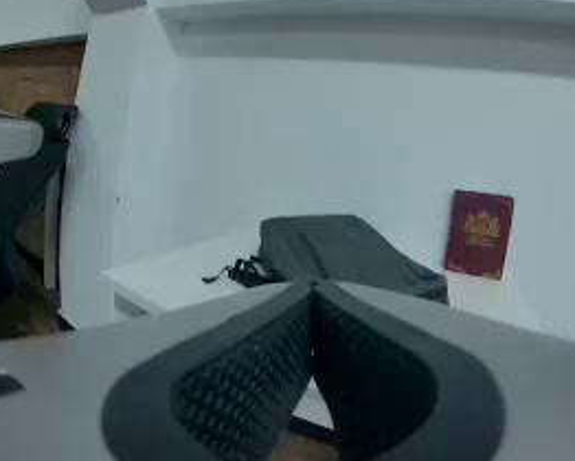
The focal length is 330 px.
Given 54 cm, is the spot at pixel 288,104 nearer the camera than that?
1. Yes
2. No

2

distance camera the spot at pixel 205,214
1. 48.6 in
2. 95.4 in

1

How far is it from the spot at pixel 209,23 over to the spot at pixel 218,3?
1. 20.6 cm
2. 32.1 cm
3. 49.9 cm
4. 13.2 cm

1

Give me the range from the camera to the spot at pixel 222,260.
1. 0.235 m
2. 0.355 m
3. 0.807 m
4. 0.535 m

3

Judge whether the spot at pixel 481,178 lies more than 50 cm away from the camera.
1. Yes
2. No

1

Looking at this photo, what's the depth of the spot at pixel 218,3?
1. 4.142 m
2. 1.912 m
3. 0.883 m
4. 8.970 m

3

